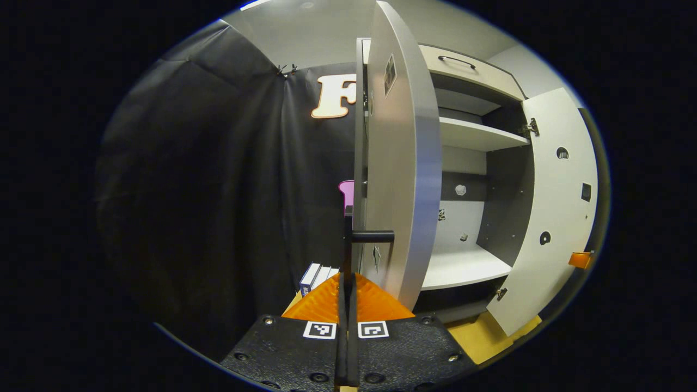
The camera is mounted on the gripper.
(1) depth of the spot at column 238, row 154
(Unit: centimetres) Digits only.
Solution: 51.0
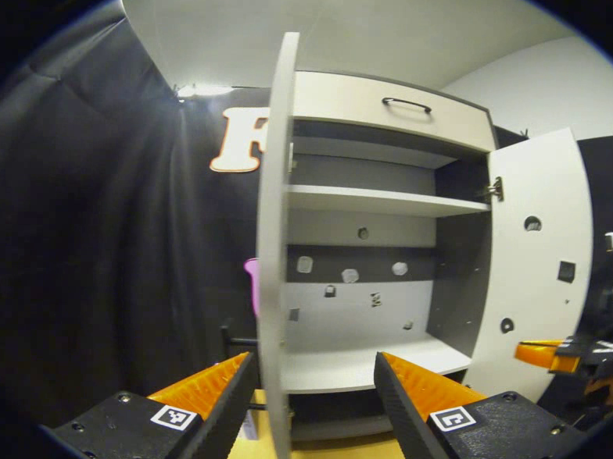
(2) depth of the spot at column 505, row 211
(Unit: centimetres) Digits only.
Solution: 41.6
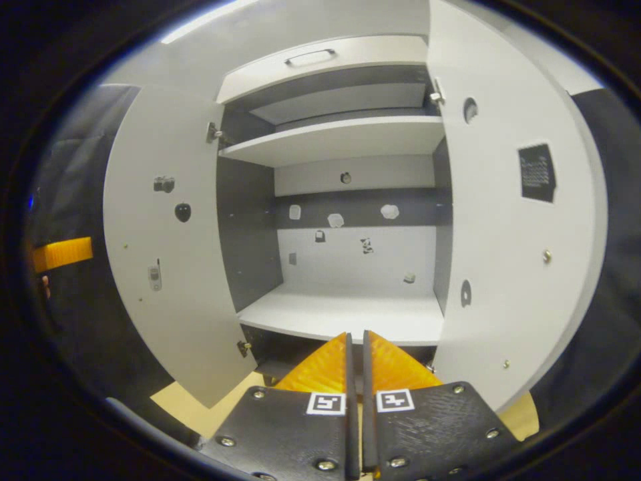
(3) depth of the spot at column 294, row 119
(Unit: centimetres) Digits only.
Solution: 57.3
